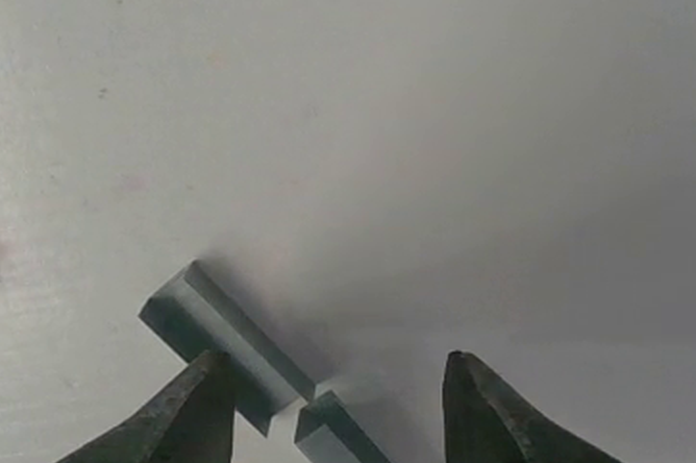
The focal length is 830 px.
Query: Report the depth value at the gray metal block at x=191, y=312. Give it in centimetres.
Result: 15.7
